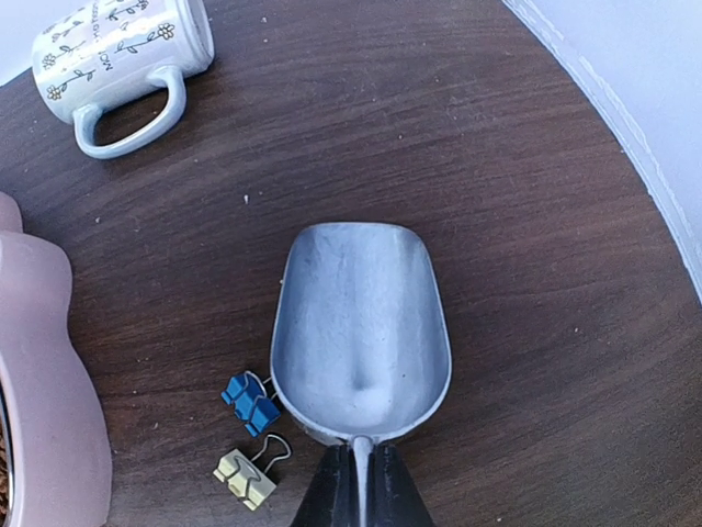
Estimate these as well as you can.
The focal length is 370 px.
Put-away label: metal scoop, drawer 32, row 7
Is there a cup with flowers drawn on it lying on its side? Yes, it's on its side.
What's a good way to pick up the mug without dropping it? Grip it firmly by its handle or around its body, since it's tipped over and could roll.
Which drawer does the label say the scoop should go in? Drawer 32
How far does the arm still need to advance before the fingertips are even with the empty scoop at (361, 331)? Roughly 0.047 meters.
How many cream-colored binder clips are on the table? There is one cream-colored binder clip.
